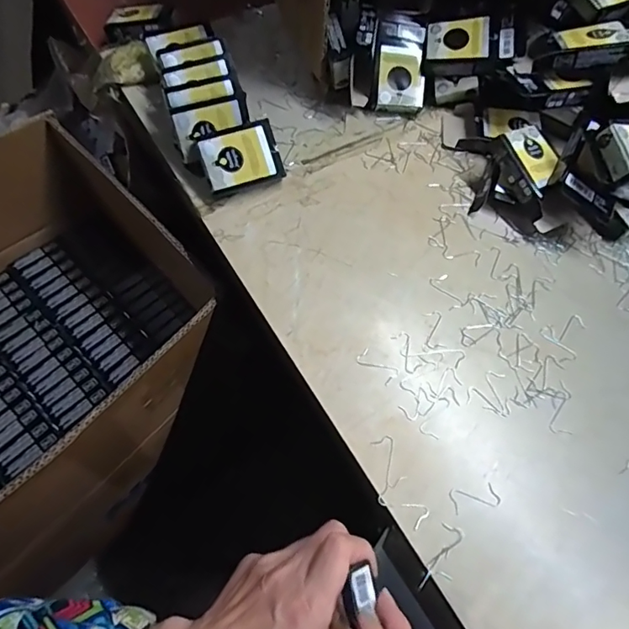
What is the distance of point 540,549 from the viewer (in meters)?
0.333

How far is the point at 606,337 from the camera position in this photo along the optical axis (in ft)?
1.367

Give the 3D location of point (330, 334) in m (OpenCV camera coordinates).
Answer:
(0.013, 0.017, 0.402)

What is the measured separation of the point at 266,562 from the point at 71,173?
0.552 metres

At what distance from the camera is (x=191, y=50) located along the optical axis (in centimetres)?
48.3

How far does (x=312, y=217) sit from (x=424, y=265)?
0.376ft

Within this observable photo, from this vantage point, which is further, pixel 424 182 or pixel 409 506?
pixel 424 182

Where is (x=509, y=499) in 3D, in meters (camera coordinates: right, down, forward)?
(0.141, 0.134, 0.348)

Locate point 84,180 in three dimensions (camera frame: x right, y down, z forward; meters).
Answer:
(-0.308, -0.179, 0.643)

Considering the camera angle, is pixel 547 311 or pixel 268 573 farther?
pixel 547 311

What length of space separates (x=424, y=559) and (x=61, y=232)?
2.043ft

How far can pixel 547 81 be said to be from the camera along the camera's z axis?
1.545 feet

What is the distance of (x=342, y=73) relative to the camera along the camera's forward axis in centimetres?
49.7

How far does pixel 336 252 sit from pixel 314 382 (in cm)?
12.7

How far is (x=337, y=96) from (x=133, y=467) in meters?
0.484

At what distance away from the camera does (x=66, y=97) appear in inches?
32.53

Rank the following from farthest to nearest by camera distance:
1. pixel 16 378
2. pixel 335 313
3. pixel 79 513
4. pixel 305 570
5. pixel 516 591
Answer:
pixel 16 378, pixel 79 513, pixel 335 313, pixel 516 591, pixel 305 570

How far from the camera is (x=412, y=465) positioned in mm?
356

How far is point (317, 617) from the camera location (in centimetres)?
26.7

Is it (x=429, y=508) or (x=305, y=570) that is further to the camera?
(x=429, y=508)

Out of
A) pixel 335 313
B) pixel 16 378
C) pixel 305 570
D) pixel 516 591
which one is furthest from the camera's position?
pixel 16 378

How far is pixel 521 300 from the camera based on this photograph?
0.428 m

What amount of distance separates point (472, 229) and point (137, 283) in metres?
0.438
